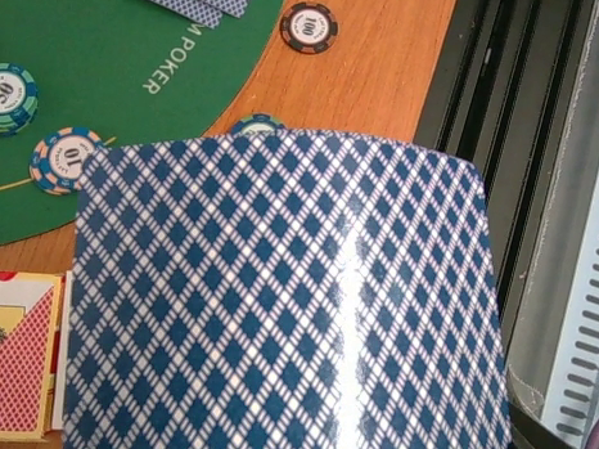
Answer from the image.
**How far is the spot at (487,124) from where the picture was taken (centimetres)? Return JSON.**
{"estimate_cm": 35.2}

**Estimate the extra distance from the camera to the spot at (352,27) compared with the spot at (109,407). Answer in centimetres. Return JSON.**
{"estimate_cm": 30.2}

**The spot at (89,248) is how far from the camera (centimetres)? Return JSON.**
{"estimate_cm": 6.8}

**Can you tell me whether the spot at (46,300) or the spot at (266,201) is closer to the camera? Return JSON.**
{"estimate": "spot at (266,201)"}

